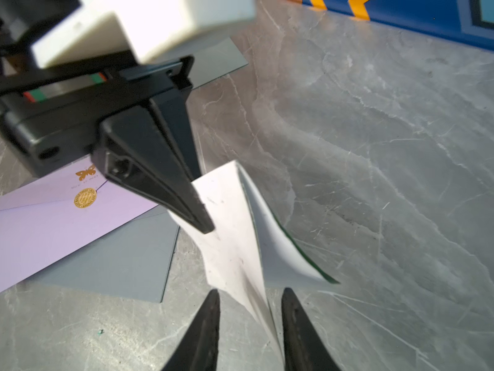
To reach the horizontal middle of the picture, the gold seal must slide right.
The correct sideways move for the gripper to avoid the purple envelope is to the right.
